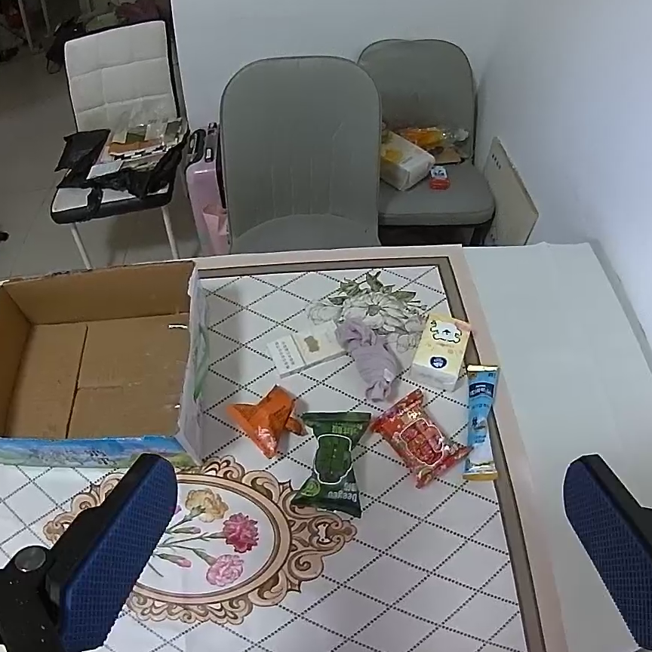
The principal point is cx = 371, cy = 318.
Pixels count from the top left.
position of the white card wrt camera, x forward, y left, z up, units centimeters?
(64.0, 8.5, -3.9)

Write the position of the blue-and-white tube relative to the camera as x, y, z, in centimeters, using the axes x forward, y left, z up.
(58.7, -14.6, -12.8)

